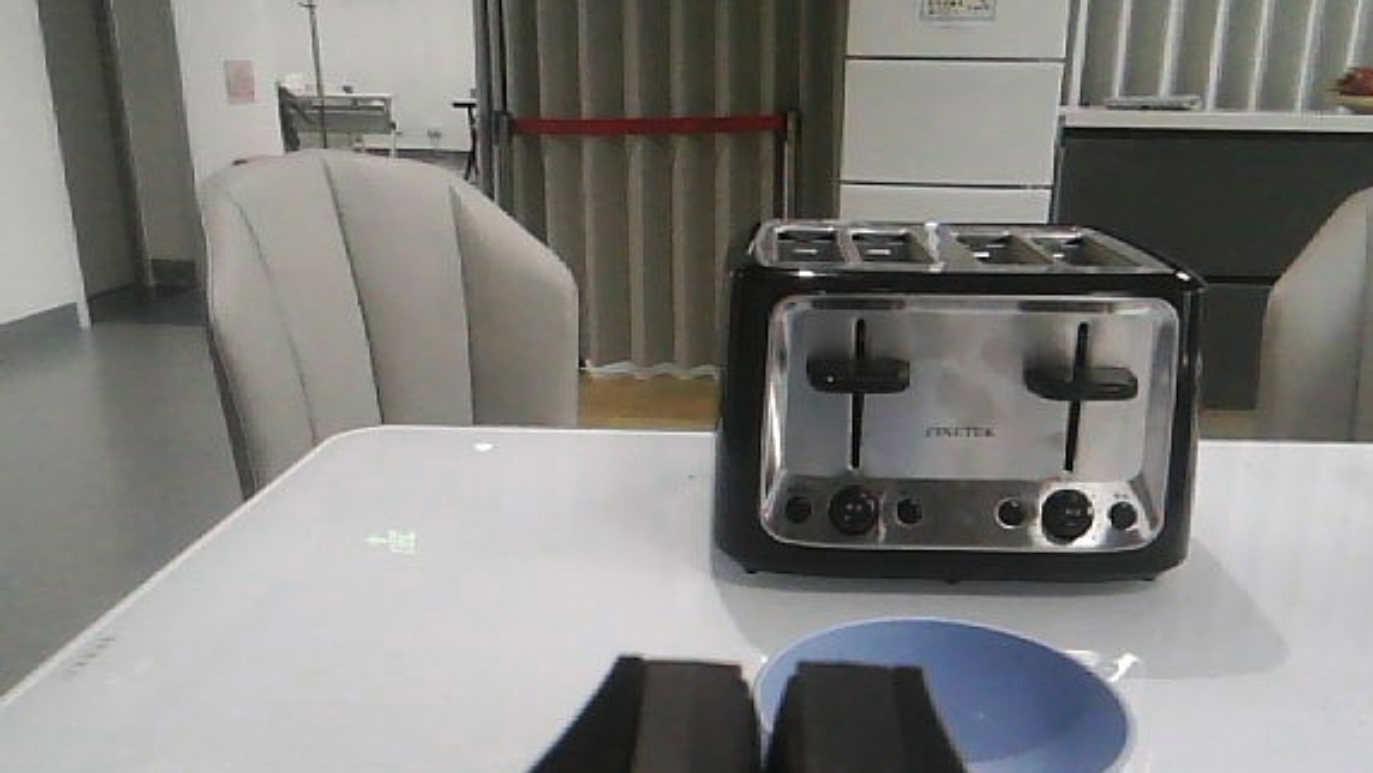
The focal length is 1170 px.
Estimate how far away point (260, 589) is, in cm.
63.7
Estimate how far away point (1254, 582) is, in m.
0.67
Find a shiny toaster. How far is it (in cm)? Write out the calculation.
Position in the image: (961, 399)
Edges: (721, 395), (1196, 406)
Span in the image = √((1196 − 721)² + (406 − 395)²) = 475 px
Physical span ≈ 25.0 cm
Distance from the camera = focal length × physical span ÷ span in the image = 1170 × 25.0 ÷ 475 = 61.6 cm
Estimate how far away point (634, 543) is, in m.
0.71
